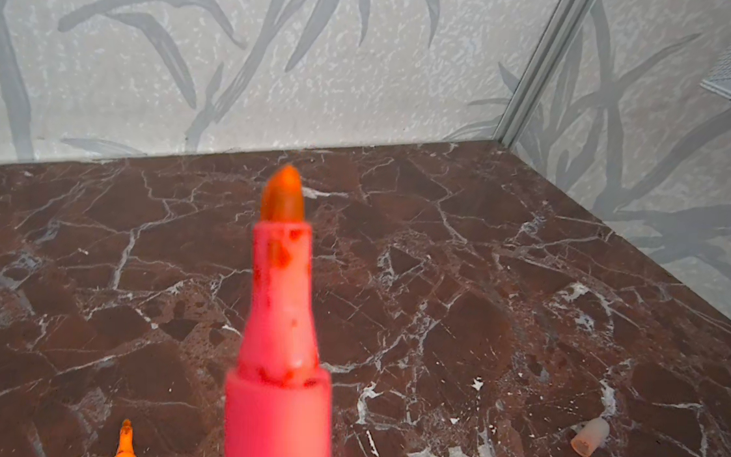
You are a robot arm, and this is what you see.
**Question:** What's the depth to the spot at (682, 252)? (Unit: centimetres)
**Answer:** around 73.7 centimetres

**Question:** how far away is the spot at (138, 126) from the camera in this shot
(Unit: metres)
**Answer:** around 0.538 metres

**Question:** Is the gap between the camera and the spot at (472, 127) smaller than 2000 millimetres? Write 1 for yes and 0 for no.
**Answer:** 1

